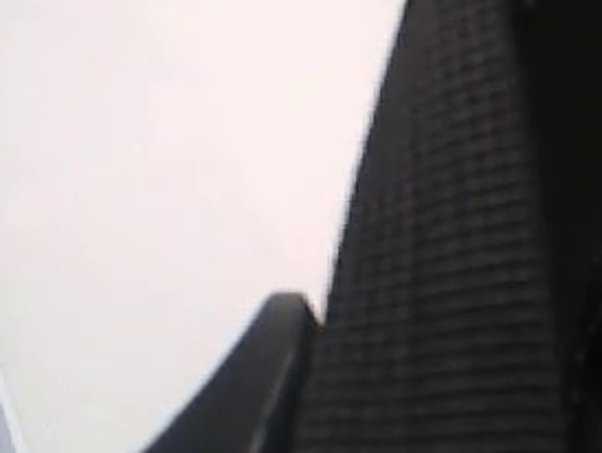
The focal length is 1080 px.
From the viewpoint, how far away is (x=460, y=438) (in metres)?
0.082

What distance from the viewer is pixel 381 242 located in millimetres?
88

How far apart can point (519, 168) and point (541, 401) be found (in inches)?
0.68

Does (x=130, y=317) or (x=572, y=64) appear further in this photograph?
(x=130, y=317)

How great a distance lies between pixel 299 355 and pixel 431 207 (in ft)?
0.074

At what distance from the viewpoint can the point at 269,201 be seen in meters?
1.201

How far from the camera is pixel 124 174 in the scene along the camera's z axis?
1274mm

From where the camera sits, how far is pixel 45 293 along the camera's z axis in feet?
4.127

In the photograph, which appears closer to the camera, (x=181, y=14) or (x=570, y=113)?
(x=570, y=113)

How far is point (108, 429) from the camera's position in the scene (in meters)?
1.178

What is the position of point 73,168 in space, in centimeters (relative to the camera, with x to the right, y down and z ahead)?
(-26.2, -7.0, 130.3)

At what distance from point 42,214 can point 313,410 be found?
1245 mm

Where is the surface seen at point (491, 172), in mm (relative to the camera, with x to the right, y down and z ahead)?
(15, -4, 84)

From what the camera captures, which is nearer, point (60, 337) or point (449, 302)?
point (449, 302)

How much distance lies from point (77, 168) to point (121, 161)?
0.056 meters

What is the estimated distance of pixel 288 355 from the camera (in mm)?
101

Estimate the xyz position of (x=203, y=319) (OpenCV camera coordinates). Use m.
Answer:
(-0.100, 0.095, 1.172)

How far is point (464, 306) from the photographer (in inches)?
3.28

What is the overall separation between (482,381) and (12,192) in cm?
128.7

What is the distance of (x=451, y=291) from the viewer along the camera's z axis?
0.276 feet

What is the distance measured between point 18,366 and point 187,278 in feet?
0.679
